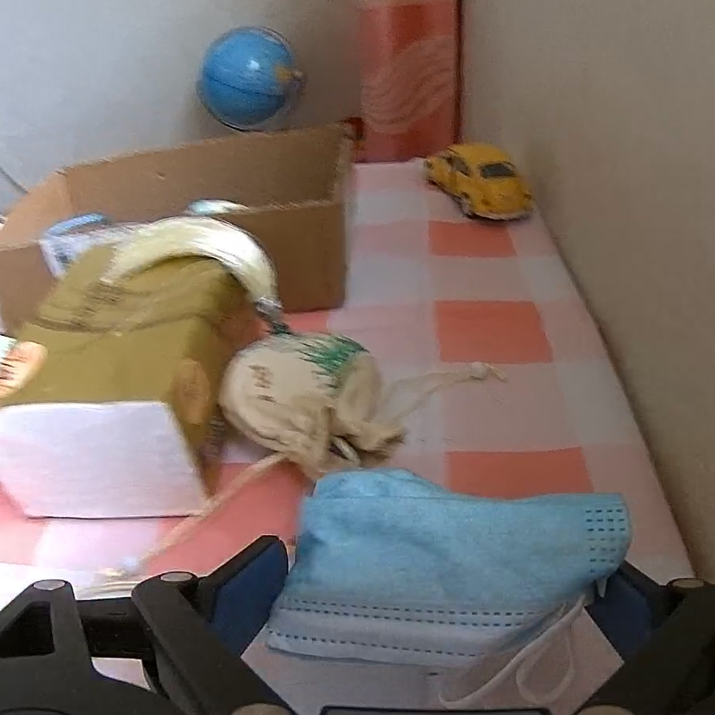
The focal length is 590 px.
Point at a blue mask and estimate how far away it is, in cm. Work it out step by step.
Pixel: (455, 559)
Opposite edges: (295, 556), (599, 592)
Apparent size = √((599 - 295)² + (592 - 556)²) = 306 px
True size ≈ 6.3 cm
Depth = focal length × true size / apparent size = 590 × 6.3 / 306 = 12.1 cm
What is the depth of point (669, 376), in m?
0.223
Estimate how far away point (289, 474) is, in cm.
22.3
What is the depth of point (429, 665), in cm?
11.4
